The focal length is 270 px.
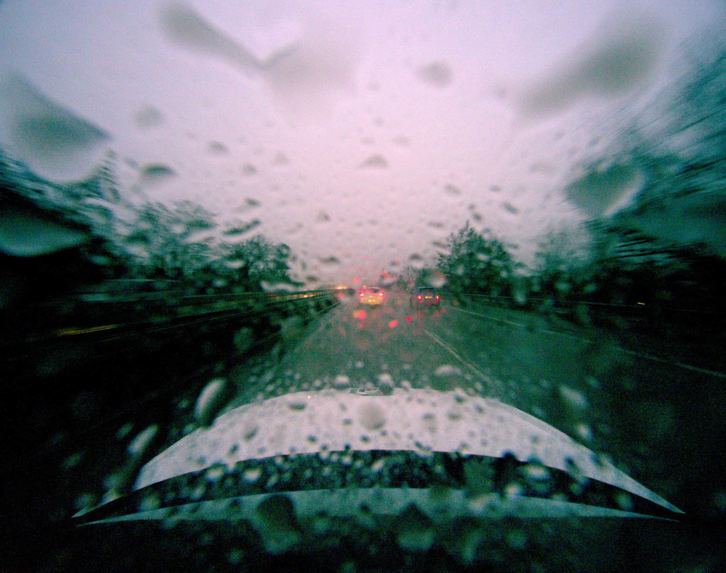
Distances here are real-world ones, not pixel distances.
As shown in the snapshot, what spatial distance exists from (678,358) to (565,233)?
2236 centimetres

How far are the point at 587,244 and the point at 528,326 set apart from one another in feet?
28.1

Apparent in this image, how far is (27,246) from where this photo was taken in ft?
65.2

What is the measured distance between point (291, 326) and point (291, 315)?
3.13 meters

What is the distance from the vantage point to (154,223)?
25.8 meters

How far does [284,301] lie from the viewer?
12538 mm

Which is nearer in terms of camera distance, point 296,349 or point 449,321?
point 296,349

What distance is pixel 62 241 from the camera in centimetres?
2004

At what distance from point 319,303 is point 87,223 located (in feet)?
53.0

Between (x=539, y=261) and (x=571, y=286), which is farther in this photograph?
(x=539, y=261)

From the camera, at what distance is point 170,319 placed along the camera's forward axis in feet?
19.9

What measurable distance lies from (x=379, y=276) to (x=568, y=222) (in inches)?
726

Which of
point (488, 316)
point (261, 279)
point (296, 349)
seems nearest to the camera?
point (296, 349)

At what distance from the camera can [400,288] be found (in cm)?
1773

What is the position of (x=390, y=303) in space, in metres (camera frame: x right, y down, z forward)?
(1.52, 1.22, 18.23)

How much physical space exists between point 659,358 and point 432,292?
472 inches

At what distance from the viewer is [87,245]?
20.0 meters

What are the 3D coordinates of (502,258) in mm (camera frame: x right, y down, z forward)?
(18771, -3573, 37877)

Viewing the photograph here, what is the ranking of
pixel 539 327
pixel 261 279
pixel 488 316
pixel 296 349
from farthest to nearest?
pixel 261 279 > pixel 488 316 > pixel 539 327 > pixel 296 349

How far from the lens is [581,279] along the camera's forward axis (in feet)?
63.7

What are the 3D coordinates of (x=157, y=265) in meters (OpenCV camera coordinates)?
(-19.83, -1.82, 25.56)

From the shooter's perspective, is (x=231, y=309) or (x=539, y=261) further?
(x=539, y=261)

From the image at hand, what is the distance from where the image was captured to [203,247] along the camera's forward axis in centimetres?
2855
